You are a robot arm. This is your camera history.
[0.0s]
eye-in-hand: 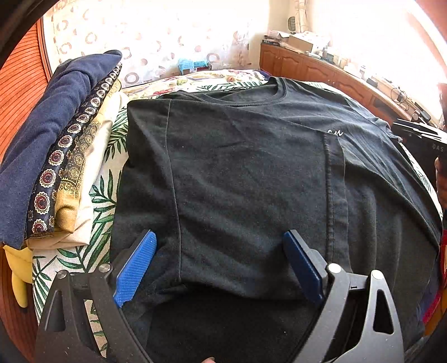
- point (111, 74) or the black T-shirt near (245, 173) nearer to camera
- Of point (111, 74) and the black T-shirt near (245, 173), the shallower in depth is the black T-shirt near (245, 173).
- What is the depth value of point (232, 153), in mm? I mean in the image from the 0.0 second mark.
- Point (232, 153) has a depth from the camera of 148 millimeters.
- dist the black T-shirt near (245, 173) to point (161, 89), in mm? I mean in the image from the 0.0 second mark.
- distance from the black T-shirt near (245, 173) to point (161, 89) is roughly 975 millimeters
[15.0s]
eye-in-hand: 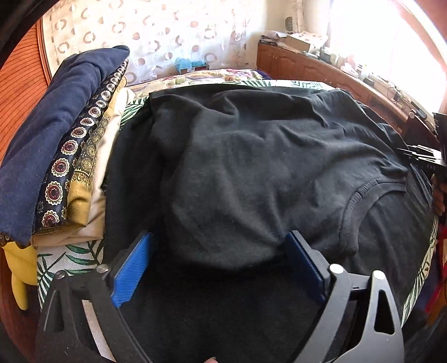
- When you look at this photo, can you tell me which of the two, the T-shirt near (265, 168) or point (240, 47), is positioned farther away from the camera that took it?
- Measured from the camera, the farther of the T-shirt near (265, 168) and point (240, 47) is point (240, 47).
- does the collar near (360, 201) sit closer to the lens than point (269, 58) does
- yes
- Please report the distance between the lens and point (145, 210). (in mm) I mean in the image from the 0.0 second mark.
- In camera coordinates, point (145, 210) has a depth of 114 millimeters.
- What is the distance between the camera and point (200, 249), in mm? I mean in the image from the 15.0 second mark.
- The z-distance from the camera to point (200, 249) is 94 millimeters.
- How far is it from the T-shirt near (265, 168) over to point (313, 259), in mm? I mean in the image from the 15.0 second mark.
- The distance of the T-shirt near (265, 168) from point (313, 259) is about 75 millimeters.
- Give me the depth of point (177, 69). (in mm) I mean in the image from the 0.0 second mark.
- The scene depth at point (177, 69) is 1462 millimeters.
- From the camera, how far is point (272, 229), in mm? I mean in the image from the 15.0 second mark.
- The camera sees point (272, 229) at a depth of 106 millimeters.
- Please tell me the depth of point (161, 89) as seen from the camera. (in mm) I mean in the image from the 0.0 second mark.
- The estimated depth of point (161, 89) from the camera is 848 millimeters.
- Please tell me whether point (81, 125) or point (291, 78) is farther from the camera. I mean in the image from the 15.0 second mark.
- Seen from the camera, of point (81, 125) and point (291, 78) the further one is point (291, 78).
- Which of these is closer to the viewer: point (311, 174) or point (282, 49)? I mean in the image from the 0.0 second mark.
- For point (311, 174) versus point (282, 49), closer to the camera is point (311, 174).
